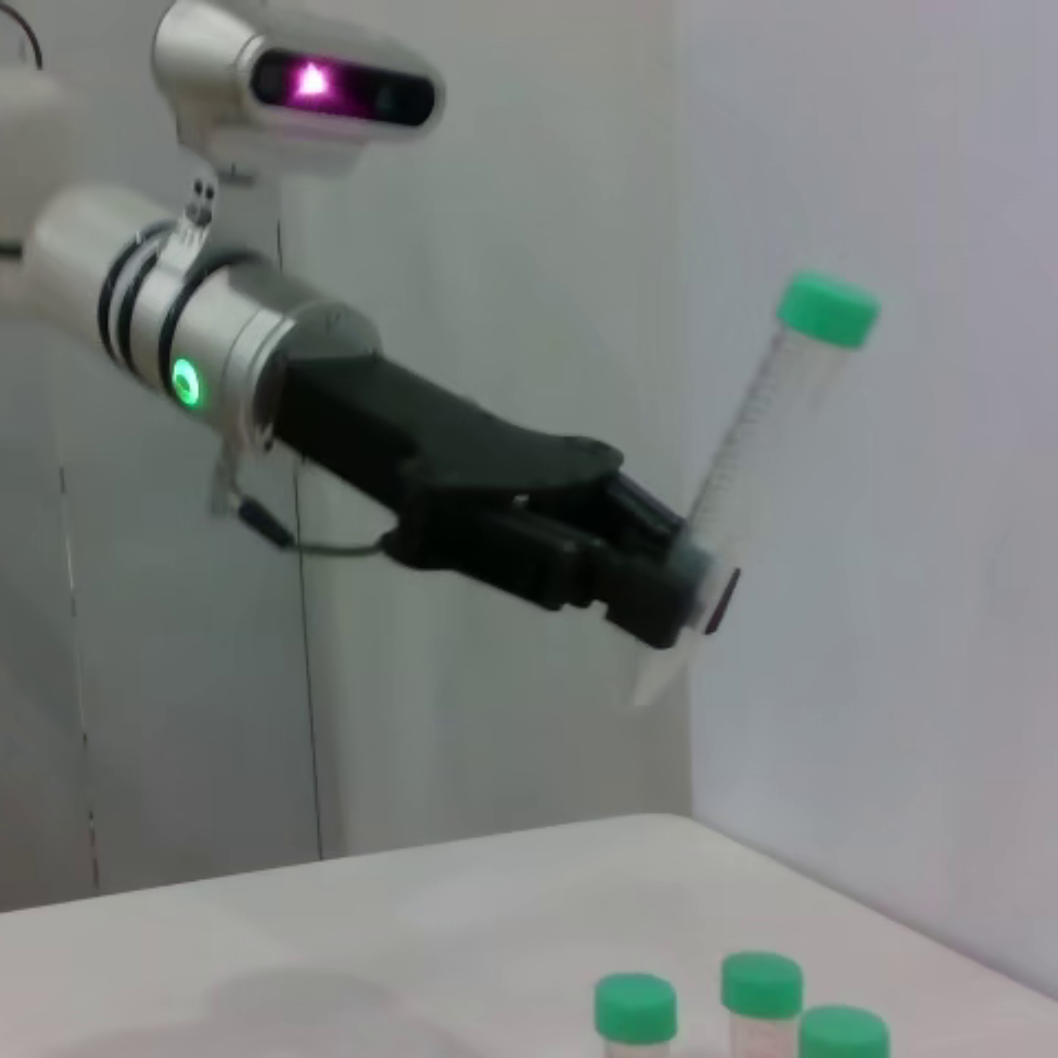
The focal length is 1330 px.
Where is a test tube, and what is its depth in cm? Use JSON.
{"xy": [633, 1003], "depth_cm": 35.7}
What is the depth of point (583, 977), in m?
0.694
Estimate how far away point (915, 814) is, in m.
0.731
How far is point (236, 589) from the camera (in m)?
2.199
